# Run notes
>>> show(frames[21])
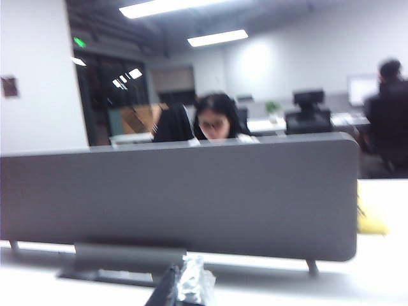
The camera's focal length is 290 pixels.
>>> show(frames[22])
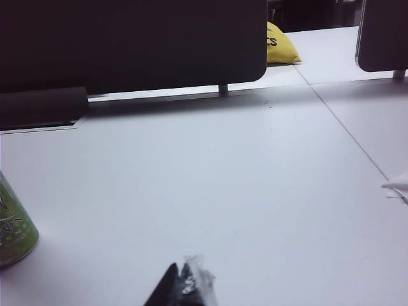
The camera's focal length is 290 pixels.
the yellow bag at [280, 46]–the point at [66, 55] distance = 54.3 centimetres
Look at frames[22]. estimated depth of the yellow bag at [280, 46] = 80.5 centimetres
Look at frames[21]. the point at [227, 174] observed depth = 69.4 centimetres
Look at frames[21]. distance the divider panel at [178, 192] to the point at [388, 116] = 256.5 centimetres
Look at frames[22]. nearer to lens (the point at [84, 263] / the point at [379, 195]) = The point at [84, 263]
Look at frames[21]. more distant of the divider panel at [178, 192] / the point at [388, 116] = The point at [388, 116]
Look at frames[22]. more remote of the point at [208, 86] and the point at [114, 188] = The point at [208, 86]
